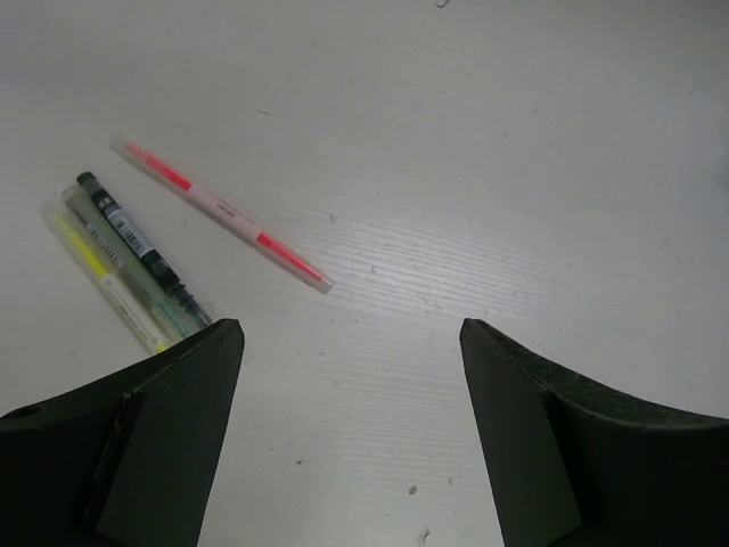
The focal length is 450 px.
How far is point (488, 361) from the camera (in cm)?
11.7
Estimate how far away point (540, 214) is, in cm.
32.1
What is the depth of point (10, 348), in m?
0.226
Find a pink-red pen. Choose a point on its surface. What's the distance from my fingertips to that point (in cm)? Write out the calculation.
Where the fingertips would meet: pixel (350, 328), depth ≈ 14.9 cm
Pink-red pen: pixel (132, 153), depth ≈ 25.8 cm
Forward = object depth − fingertip depth = 25.8 − 14.9 = 10.9 cm
Right of the fingertips ≈ -13.1 cm
Down from the fingertips ≈ -9.0 cm
Distance = √(forward² + right² + down²) = √(10.9² + (-13.1)² + (-9.0)²) = 19.3 cm
